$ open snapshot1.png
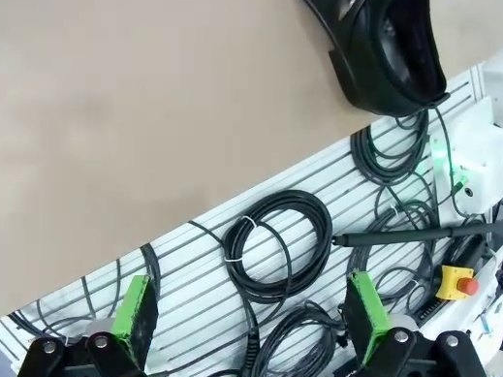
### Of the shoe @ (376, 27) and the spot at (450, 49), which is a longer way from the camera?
the spot at (450, 49)

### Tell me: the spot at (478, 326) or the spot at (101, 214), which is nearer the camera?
the spot at (101, 214)

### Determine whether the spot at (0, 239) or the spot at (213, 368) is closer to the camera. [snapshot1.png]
the spot at (0, 239)

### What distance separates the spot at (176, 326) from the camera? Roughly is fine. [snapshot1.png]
about 51 centimetres

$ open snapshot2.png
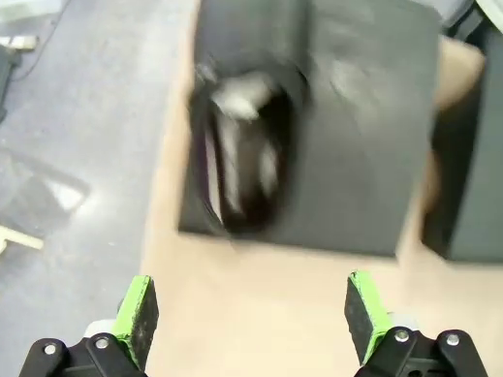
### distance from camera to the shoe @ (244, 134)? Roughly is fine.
about 23 centimetres

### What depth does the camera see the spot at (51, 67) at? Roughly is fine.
about 125 centimetres

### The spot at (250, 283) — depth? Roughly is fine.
about 37 centimetres

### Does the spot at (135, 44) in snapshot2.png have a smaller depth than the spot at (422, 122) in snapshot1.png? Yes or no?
no

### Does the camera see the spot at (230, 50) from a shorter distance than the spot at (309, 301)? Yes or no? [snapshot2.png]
yes

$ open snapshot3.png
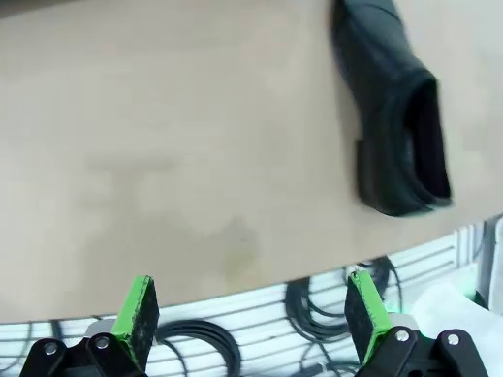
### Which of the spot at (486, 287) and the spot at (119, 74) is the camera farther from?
the spot at (486, 287)

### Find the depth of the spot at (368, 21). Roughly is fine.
about 30 centimetres

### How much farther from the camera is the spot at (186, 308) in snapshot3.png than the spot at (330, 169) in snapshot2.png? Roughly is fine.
18 centimetres

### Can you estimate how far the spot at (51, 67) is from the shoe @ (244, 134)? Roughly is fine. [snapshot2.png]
about 140 centimetres

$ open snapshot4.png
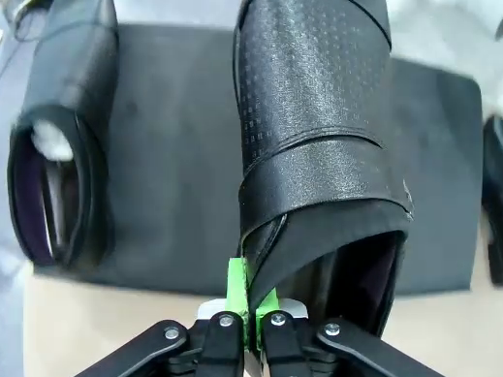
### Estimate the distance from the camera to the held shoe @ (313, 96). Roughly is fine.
about 12 centimetres

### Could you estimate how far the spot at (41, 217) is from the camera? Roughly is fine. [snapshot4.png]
about 25 centimetres

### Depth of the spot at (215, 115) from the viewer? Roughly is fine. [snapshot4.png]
about 32 centimetres

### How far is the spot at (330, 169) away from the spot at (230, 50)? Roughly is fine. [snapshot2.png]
about 14 centimetres

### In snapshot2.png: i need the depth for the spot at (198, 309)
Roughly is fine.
about 37 centimetres

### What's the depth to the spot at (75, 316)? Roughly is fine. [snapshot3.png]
about 30 centimetres

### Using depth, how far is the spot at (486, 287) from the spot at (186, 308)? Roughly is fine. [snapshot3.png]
about 180 centimetres

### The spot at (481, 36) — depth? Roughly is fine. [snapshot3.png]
about 39 centimetres

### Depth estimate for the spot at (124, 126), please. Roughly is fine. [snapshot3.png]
about 30 centimetres

